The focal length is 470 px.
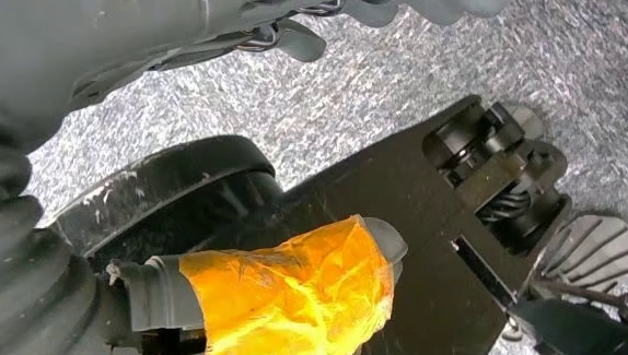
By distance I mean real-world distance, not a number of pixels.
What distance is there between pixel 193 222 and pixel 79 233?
3.7cm

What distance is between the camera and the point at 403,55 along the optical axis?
0.963 meters

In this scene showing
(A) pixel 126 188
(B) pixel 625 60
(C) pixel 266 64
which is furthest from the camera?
(C) pixel 266 64

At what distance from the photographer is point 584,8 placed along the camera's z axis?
31.20 inches

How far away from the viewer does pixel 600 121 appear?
820 mm

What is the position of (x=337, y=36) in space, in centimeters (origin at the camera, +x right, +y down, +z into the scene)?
(5.3, -30.8, 102.3)

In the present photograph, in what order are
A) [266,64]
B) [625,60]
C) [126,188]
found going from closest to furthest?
[126,188] → [625,60] → [266,64]

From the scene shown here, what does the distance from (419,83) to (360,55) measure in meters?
0.145

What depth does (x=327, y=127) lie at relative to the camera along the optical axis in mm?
1062

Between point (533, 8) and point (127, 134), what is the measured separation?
3.374 ft

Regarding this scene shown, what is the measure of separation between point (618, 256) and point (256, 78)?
33.97 inches

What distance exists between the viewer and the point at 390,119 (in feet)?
3.275

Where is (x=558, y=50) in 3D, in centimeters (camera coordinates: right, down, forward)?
(45.7, -23.8, 82.7)

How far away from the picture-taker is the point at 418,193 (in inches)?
8.69

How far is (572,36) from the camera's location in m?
0.810

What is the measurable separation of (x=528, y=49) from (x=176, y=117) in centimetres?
84.5

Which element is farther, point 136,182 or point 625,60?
point 625,60

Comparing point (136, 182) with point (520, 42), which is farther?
point (520, 42)

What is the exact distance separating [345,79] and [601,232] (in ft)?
2.003

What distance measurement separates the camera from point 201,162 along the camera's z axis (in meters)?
0.193

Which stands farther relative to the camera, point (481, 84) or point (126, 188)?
point (481, 84)

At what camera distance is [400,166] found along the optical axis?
22.4 centimetres

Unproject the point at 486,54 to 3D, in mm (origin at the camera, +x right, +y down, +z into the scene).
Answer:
(339, -243, 888)
